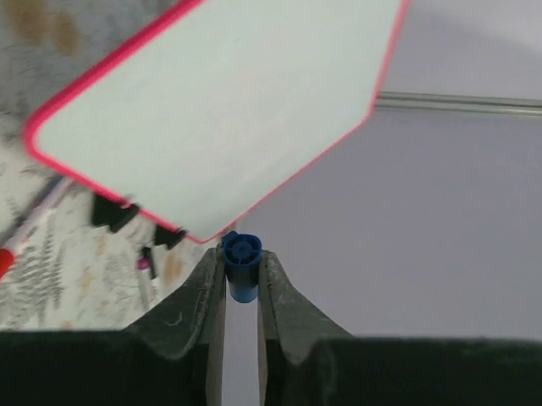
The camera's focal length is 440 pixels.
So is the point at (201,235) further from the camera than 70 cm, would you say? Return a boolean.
false
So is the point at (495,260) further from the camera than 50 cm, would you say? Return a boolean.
true
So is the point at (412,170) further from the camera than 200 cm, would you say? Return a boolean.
false
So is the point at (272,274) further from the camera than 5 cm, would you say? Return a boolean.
true
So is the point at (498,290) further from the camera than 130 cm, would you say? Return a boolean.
false
